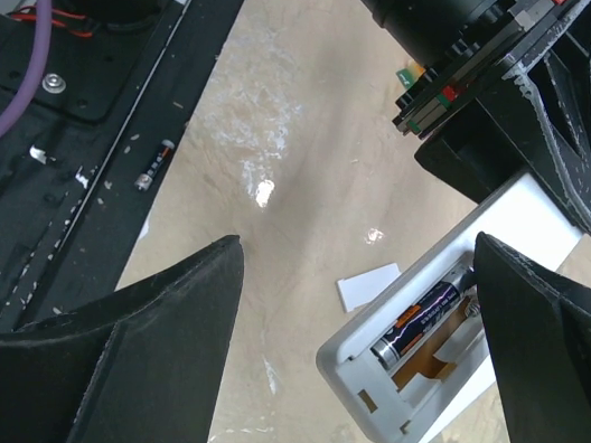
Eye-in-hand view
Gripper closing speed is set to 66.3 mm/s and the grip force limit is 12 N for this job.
Prompt: How far to the left or right of where the gripper is pointing is the small white cover seen at 368,286? Tell me briefly.
Response: Estimate: 0.8 cm right.

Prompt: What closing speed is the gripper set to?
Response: 66.3 mm/s

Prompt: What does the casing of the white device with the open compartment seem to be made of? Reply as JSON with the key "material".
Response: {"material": "plastic"}

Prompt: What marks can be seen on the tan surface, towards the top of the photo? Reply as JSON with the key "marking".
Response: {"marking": "whitish scuffs"}

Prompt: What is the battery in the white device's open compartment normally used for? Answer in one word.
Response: Power

